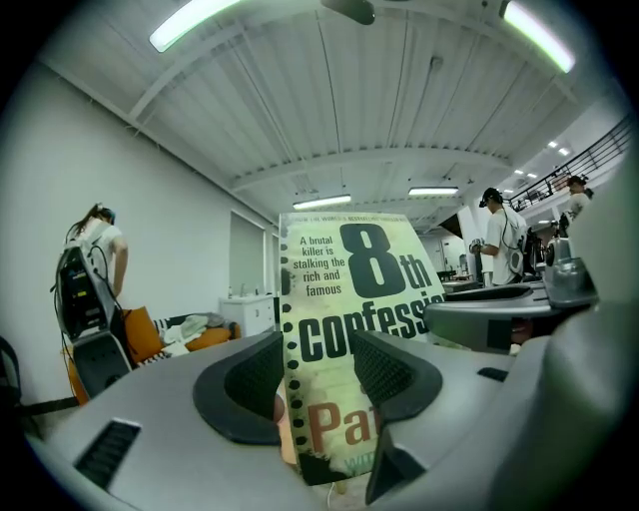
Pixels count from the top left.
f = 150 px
- measured depth of the spot at pixel (182, 312): 150 centimeters
- the spot at pixel (205, 272) camera range: 200 centimeters
- distance from camera to the spot at pixel (428, 185): 285 centimeters
- measured distance the spot at pixel (182, 312) to the spot at pixel (447, 189): 502 centimeters
